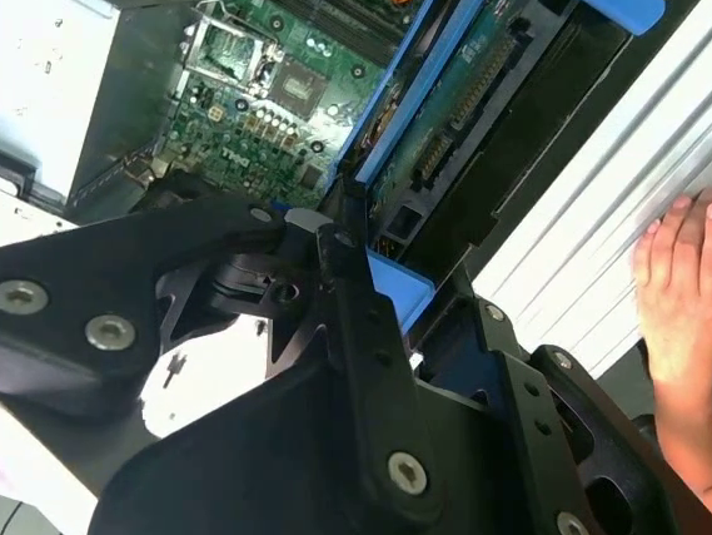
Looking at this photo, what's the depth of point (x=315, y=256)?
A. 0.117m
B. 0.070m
A.
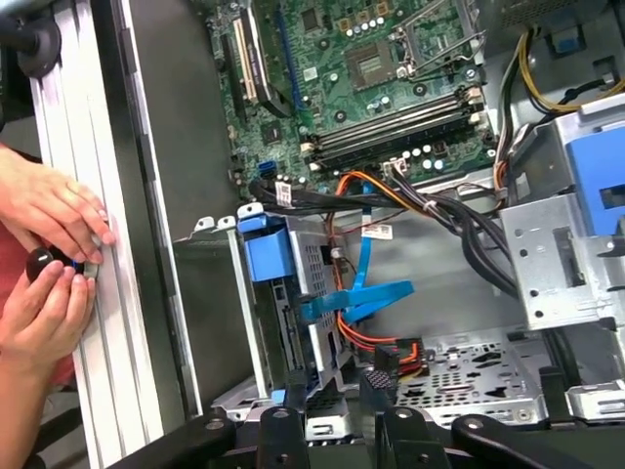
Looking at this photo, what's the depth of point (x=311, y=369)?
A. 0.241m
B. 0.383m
A.
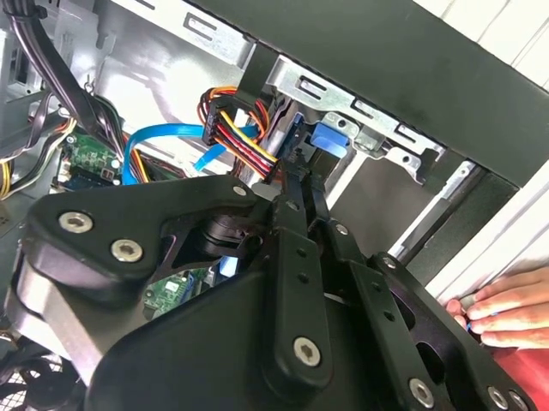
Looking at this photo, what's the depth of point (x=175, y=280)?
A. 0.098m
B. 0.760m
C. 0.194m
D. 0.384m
D.
